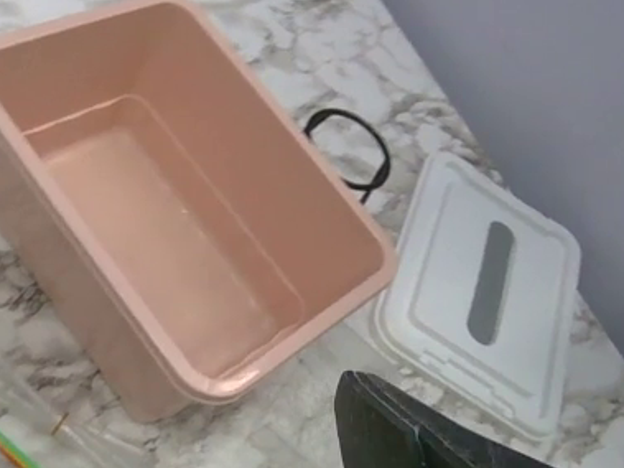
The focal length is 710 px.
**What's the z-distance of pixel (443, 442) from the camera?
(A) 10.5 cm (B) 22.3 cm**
(A)

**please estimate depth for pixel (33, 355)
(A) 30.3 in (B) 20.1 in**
(B)

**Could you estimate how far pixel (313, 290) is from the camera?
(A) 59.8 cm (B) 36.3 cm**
(A)

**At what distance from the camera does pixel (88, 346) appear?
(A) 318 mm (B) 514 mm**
(B)

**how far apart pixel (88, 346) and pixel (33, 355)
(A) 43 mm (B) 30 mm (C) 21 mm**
(A)

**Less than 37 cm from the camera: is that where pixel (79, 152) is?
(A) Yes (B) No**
(B)

